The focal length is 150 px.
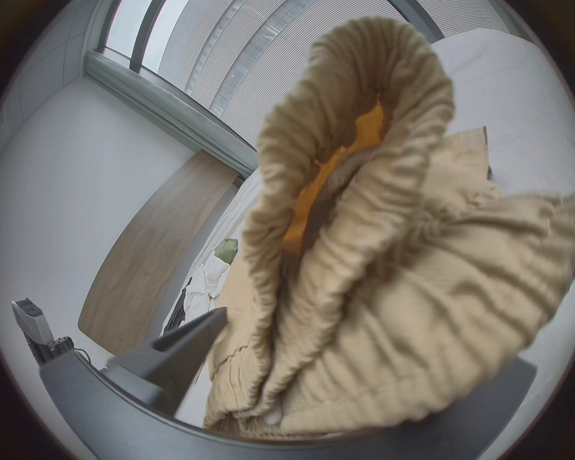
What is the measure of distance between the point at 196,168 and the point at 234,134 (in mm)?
384

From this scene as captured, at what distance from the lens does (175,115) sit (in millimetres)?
821

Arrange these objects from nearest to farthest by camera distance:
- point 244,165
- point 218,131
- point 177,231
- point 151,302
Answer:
point 151,302
point 177,231
point 218,131
point 244,165

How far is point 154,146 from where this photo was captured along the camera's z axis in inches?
35.40

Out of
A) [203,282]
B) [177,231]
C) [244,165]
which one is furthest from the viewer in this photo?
[244,165]

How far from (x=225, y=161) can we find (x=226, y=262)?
109.2cm

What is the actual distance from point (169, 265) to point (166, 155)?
86.5cm

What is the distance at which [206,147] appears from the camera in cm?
105.1

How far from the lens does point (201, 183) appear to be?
3.337ft

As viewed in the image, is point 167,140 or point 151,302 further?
point 167,140

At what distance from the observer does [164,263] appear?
729 mm

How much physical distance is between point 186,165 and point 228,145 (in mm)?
349

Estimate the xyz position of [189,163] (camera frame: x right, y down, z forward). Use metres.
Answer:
(-0.736, -0.504, 1.000)

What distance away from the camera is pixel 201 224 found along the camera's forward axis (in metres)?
0.94

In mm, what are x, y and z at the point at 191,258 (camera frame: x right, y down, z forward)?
(-581, 172, 851)

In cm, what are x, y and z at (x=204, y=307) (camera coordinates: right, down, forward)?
(-16.4, 15.2, 26.7)

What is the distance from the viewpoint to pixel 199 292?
0.29 metres

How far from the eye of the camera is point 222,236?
0.62 m

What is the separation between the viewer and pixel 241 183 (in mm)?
1264

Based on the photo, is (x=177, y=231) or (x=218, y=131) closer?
(x=177, y=231)

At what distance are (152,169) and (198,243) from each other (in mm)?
675

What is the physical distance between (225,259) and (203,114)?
1187mm

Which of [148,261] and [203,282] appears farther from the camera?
[148,261]
